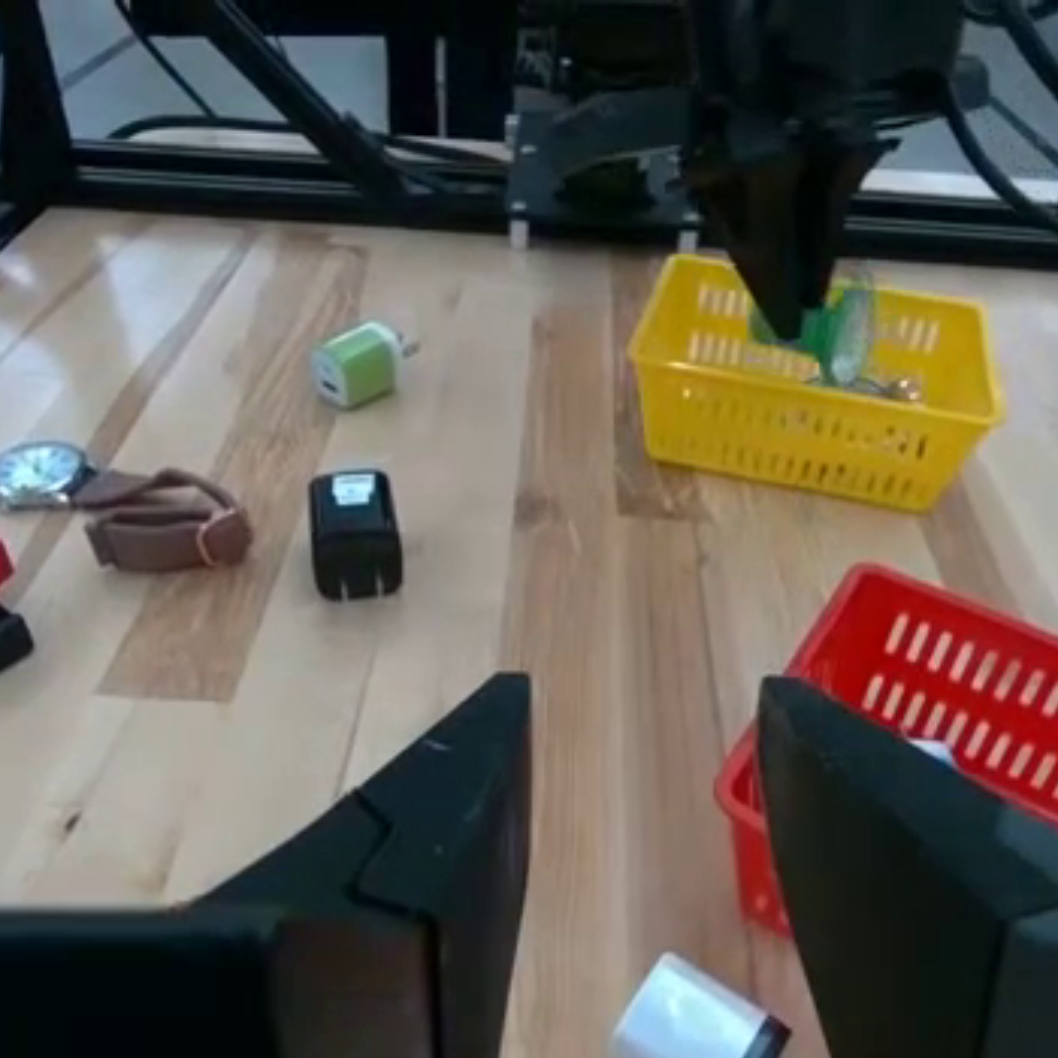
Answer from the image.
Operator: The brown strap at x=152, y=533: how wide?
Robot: Roughly 0.058 m
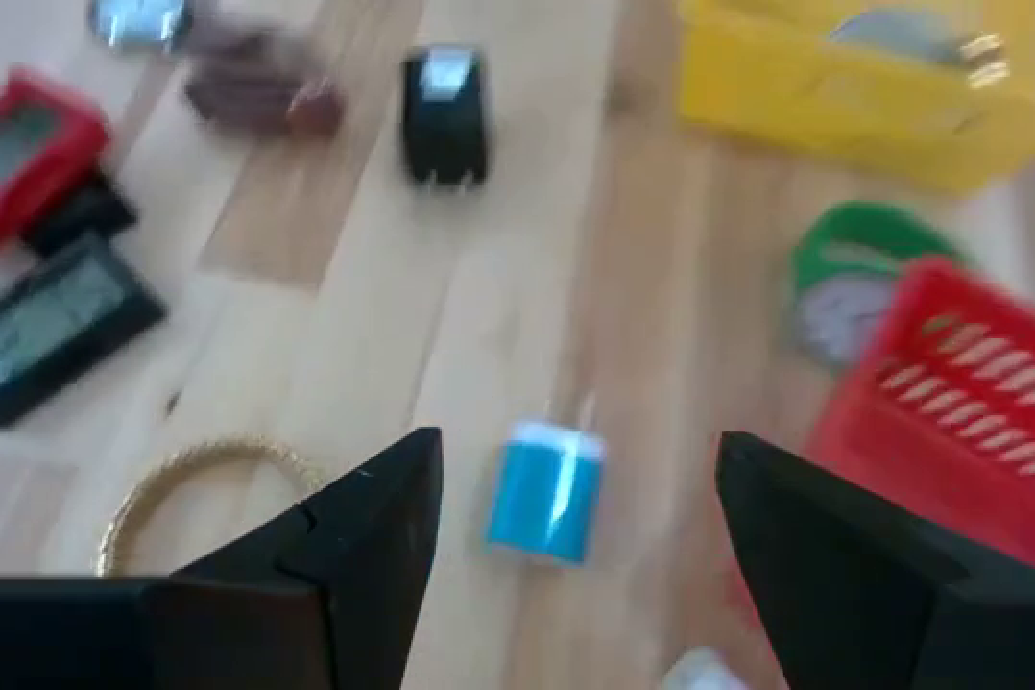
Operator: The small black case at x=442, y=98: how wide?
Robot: Roughly 0.030 m
